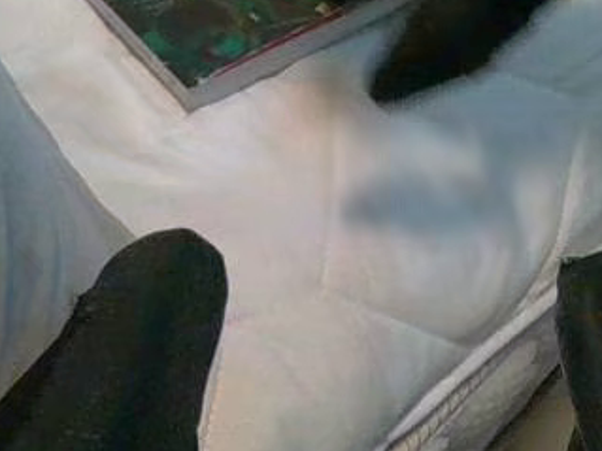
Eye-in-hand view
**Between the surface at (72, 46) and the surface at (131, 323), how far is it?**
24.1 centimetres

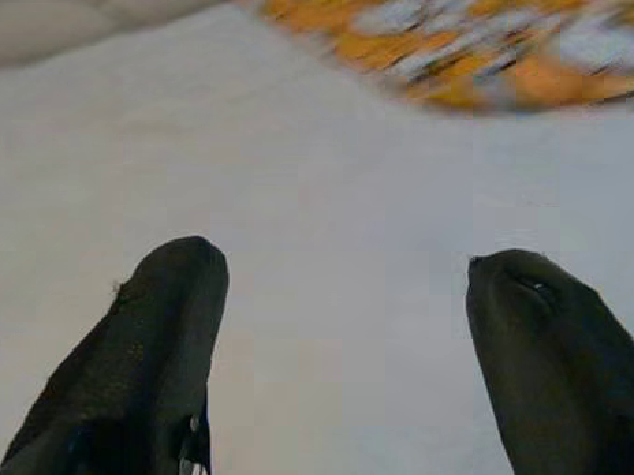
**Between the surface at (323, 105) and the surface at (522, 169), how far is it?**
26.3 centimetres

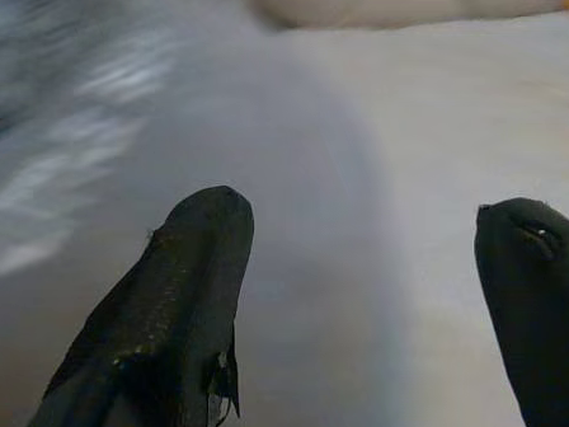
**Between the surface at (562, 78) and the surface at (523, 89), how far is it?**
7.7 centimetres

